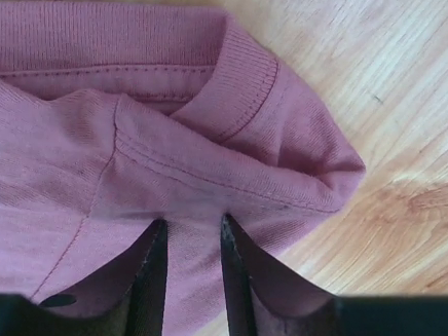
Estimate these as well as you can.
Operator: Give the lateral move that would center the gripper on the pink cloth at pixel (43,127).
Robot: Left 4.6 centimeters.
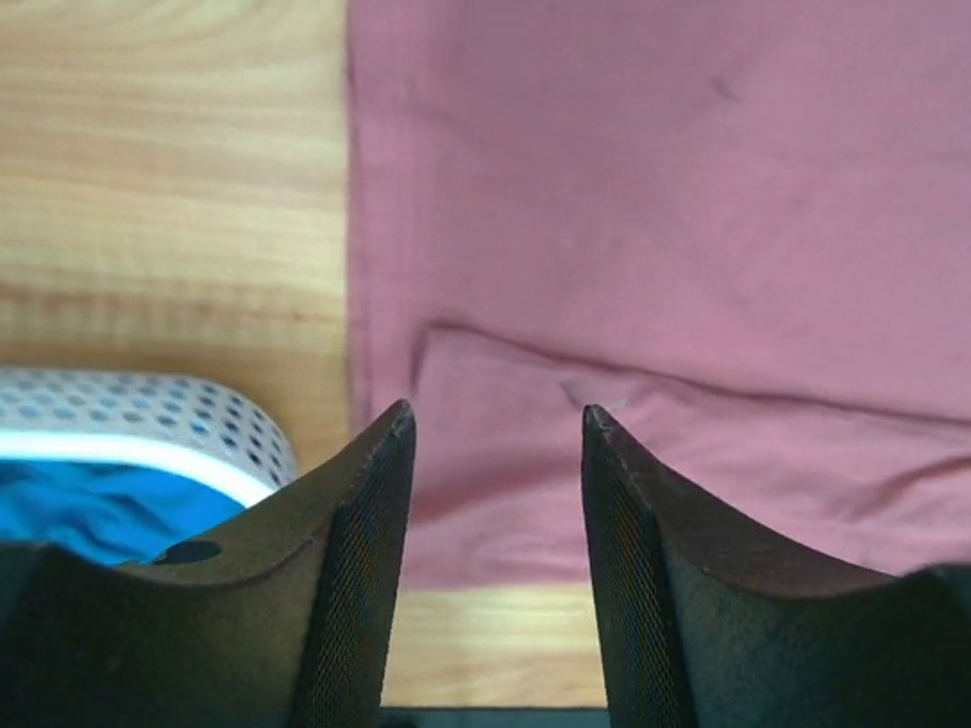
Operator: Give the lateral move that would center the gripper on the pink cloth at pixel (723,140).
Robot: Right 9.2 centimeters.
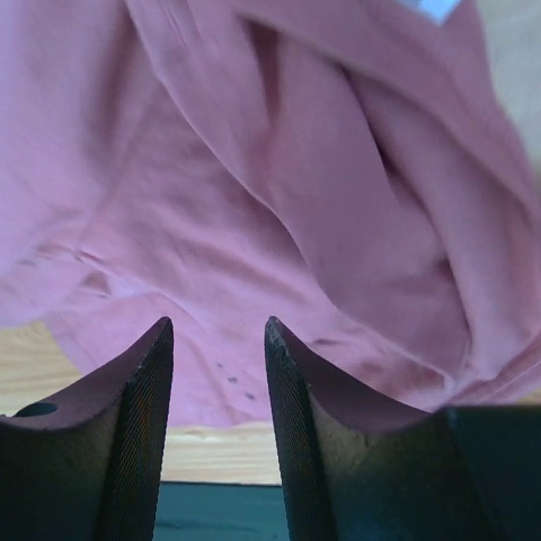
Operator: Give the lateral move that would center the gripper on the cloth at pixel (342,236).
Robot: Right 4.3 centimeters.
